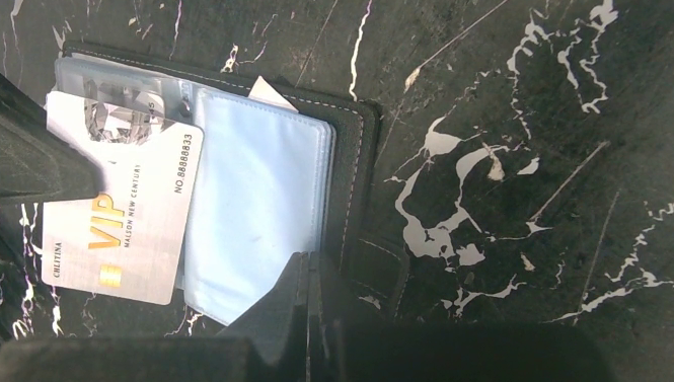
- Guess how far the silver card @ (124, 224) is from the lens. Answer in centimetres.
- Somewhere near 17.5 centimetres.
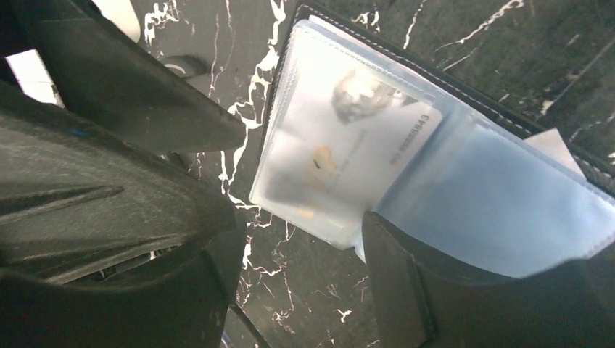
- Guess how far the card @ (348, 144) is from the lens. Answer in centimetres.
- Somewhere near 13.2 centimetres.
